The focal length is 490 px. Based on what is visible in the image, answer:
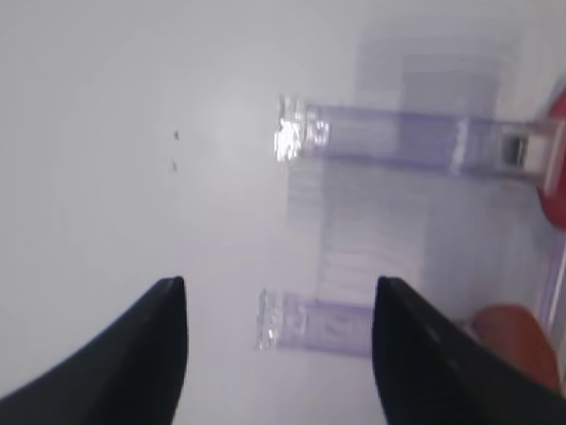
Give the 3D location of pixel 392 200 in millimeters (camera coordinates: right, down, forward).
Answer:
(66, -7, 296)

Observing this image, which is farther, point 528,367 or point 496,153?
point 496,153

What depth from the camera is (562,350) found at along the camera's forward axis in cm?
31.0

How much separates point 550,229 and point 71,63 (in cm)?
30.1

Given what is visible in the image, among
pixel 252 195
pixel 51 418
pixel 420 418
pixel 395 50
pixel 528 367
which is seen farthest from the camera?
pixel 252 195

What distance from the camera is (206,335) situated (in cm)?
32.4

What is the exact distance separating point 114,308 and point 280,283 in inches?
4.34

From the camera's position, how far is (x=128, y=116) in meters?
0.298

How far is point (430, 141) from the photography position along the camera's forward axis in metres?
0.287

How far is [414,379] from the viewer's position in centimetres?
9.2

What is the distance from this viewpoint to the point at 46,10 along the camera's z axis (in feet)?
0.949

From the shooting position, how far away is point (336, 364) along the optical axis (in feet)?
1.054

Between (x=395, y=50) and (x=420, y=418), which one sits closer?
(x=420, y=418)

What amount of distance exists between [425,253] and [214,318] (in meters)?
0.138

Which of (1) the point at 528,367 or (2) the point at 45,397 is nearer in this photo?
(2) the point at 45,397

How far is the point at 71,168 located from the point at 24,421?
0.881 feet

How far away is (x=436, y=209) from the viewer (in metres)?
0.295

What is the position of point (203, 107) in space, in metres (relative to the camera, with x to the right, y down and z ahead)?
(-0.048, -0.063, 0.293)

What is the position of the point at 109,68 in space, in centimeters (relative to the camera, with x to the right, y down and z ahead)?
(-10.5, -8.7, 29.3)

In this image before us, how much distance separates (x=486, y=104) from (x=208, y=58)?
0.532ft

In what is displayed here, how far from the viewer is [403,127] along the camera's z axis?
28.6 centimetres

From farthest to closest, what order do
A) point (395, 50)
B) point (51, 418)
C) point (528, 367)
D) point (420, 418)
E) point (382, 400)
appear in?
point (395, 50), point (528, 367), point (382, 400), point (420, 418), point (51, 418)

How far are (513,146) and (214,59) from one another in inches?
6.89
